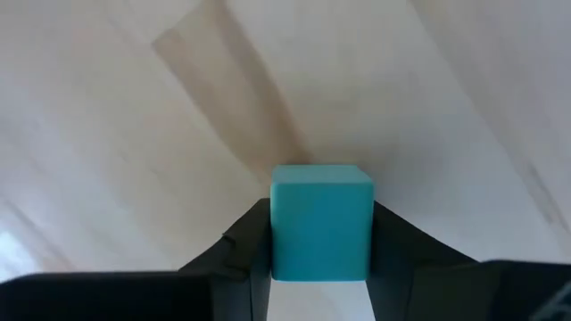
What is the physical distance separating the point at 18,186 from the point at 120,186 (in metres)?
0.042

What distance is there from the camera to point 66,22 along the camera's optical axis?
106 millimetres

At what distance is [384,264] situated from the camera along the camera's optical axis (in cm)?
7.5

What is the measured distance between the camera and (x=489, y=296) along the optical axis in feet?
0.136

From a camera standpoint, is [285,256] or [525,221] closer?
[285,256]

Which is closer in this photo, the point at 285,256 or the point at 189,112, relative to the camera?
the point at 285,256

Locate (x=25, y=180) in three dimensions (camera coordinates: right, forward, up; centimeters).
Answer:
(-10.6, 11.5, -0.7)

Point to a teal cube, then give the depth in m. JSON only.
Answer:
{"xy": [322, 222], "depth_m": 0.080}

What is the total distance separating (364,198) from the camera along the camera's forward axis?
0.259 feet

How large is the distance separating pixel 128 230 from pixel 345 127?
3.81 inches

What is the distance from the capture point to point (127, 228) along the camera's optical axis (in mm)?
117

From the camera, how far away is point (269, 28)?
0.344ft

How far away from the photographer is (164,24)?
0.345 ft

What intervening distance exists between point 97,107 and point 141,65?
0.94 inches

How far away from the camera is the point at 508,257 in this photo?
0.382 ft

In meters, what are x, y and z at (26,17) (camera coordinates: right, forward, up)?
(-0.097, 0.106, 0.054)

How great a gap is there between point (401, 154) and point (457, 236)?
0.041 meters
